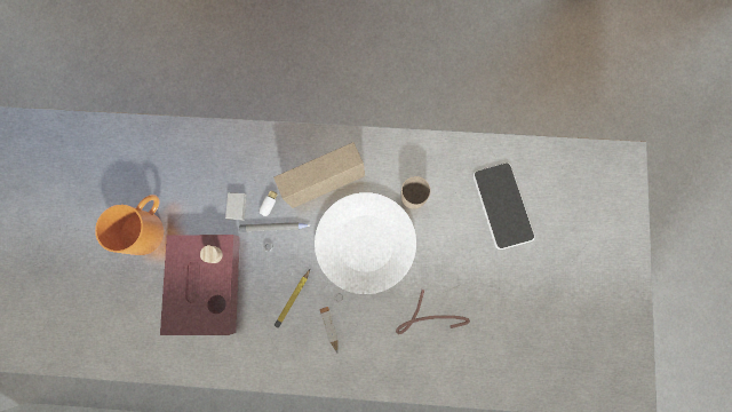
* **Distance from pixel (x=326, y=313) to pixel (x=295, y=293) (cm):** 7
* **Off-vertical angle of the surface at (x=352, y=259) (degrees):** 90
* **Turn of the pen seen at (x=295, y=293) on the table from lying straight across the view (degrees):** 60
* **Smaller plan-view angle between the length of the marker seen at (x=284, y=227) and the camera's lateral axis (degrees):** 2
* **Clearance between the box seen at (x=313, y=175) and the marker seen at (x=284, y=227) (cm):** 3
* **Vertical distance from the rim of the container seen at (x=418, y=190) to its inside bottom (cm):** 6
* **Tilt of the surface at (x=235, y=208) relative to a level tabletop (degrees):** 0
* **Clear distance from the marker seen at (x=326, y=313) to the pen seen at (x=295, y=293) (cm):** 5
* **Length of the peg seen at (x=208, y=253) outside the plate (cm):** 3
